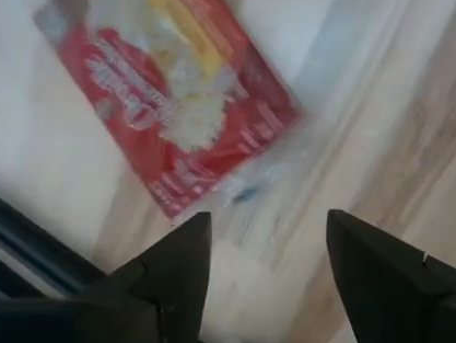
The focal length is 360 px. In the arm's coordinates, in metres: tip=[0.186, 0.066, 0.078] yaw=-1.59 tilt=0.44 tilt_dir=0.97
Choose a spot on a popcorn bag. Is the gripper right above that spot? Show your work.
Popcorn bag: at (196, 107)
Spot straight below the gripper: (323, 177)
Offset right in the image ≈ -0.072 m
Offset up in the image ≈ 0.040 m
Image right, in the arm's axes = (cos(yaw), sin(yaw)) = (cos(-1.59), sin(-1.59)) = (-0.019, -1.000)
Image up, in the arm's axes = (-sin(yaw), cos(yaw)) = (1.000, -0.019)
Move = offset right · image right + offset up · image up = -0.072 · (-0.019, -1.000) + 0.040 · (1.000, -0.019) = (0.041, 0.071) m
New position = tip + move = (0.186, 0.066) + (0.041, 0.071) = (0.227, 0.137) m
Distance to move = √(0.041² + 0.071²) = 0.082 m
Lined up (within 0.02 m)? 0.082 ≥ 0.02, so no
